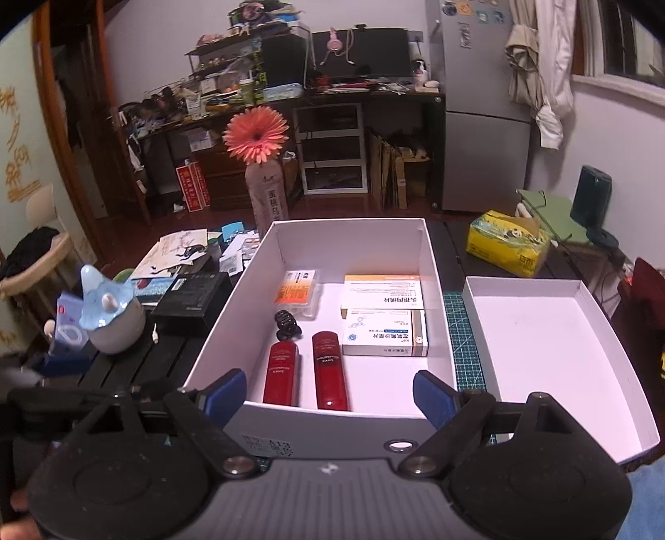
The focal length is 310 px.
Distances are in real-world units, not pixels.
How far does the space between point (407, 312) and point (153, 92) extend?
266.6 cm

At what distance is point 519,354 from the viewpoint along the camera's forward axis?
33.4 cm

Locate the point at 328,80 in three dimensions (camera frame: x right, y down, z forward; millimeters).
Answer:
(-16, -1345, 1529)

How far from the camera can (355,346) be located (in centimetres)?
35.8

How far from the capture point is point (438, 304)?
0.931 ft

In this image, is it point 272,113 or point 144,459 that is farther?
point 272,113

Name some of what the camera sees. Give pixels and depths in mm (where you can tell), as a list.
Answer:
- white box (432, 249)
- yellow tissue pack (507, 245): 440 mm

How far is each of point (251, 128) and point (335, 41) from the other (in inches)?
66.27

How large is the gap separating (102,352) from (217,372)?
0.31 metres

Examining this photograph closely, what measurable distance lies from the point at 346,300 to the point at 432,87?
1.57 m

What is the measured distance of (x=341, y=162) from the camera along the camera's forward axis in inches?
75.57

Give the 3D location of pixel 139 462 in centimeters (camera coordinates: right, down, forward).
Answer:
(-3.9, 3.3, 4.8)

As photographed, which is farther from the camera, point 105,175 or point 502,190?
point 105,175

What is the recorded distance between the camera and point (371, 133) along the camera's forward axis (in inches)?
66.41

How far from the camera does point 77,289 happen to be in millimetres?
1460

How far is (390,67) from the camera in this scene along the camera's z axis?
1.51 m

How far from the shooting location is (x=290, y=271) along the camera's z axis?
0.47 m

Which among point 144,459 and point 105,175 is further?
point 105,175
